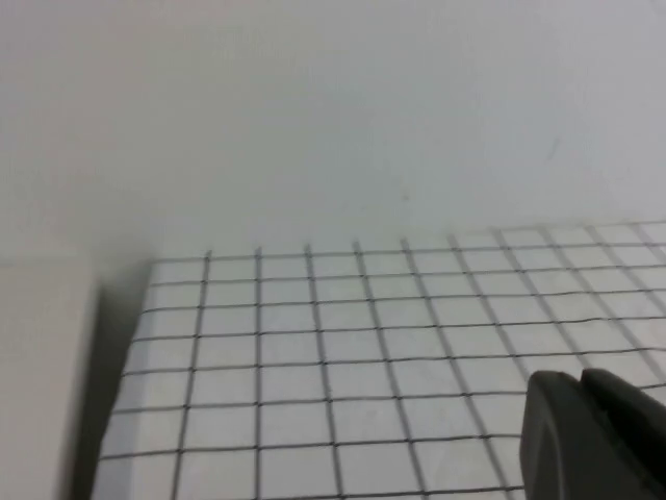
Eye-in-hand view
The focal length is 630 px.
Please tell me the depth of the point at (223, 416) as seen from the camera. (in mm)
That's 430 mm.
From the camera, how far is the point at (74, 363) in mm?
I'd say 485 mm.
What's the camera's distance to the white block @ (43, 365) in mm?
It's about 481 mm away.
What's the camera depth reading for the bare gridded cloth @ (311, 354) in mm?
Roughly 484 mm from the viewpoint.
